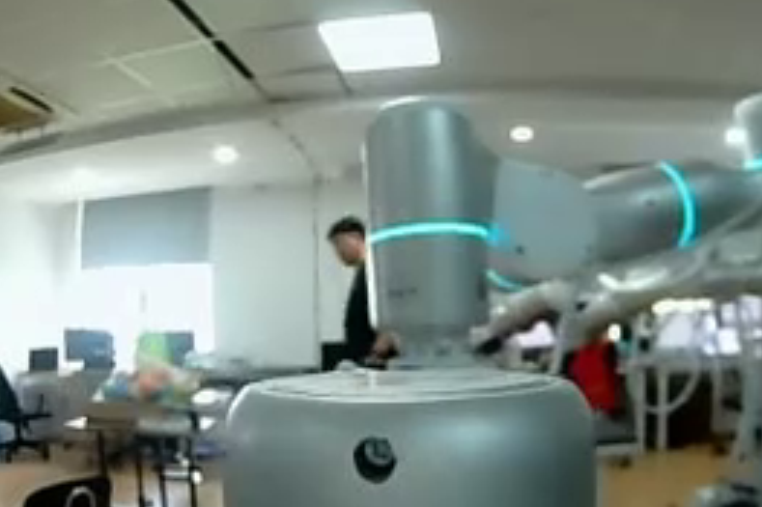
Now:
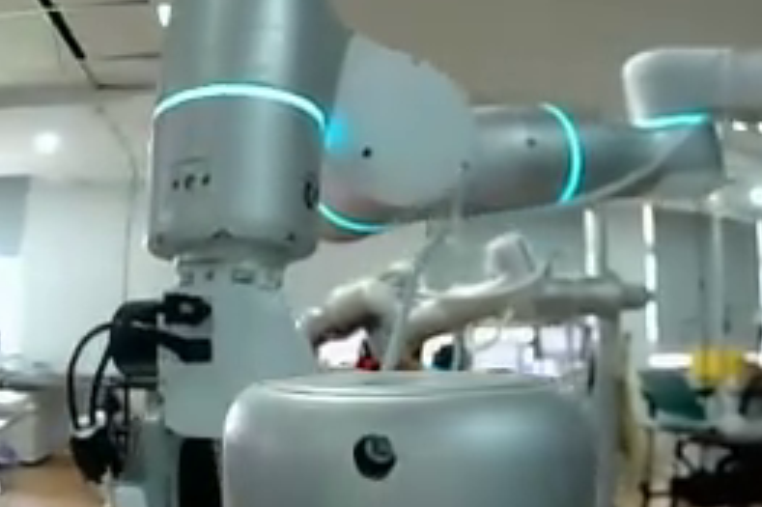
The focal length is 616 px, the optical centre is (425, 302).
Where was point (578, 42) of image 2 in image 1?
[725, 16]
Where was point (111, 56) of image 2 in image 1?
[279, 73]
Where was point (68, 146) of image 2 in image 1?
[246, 156]
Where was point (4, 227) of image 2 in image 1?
[190, 235]
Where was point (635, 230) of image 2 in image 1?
out of view
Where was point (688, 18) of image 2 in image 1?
out of view
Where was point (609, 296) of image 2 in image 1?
out of view
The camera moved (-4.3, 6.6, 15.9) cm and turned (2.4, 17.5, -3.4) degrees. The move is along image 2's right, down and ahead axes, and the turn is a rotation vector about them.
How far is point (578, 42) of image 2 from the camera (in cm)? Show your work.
Match in image 1: (725, 16)
Lens distortion: too large to triangulate
Estimated depth: about 305.0 cm
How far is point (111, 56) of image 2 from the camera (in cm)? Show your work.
Match in image 1: (279, 73)
Lens distortion: too large to triangulate
Estimated depth: about 301.5 cm
